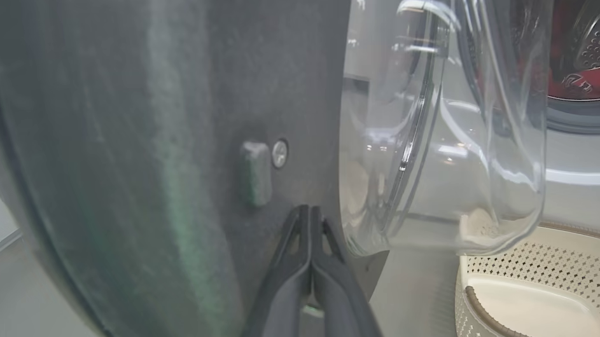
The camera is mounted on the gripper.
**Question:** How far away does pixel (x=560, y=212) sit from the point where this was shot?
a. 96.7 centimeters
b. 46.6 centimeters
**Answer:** b. 46.6 centimeters

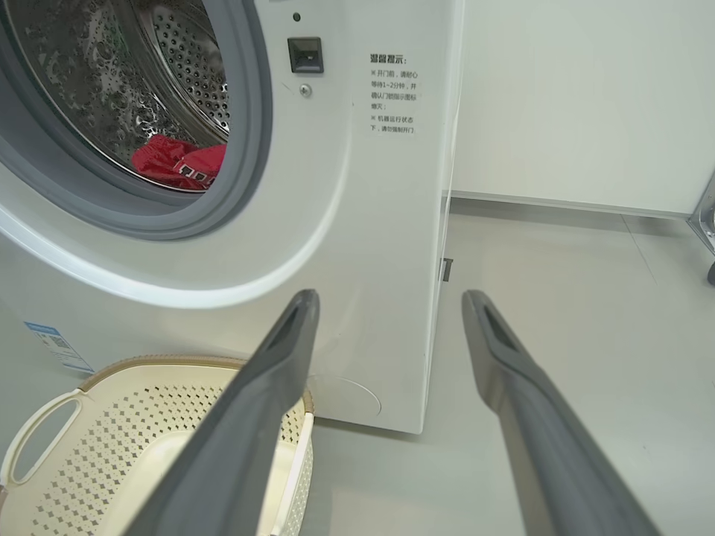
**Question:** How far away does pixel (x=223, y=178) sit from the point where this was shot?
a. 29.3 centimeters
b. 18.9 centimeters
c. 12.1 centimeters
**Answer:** a. 29.3 centimeters

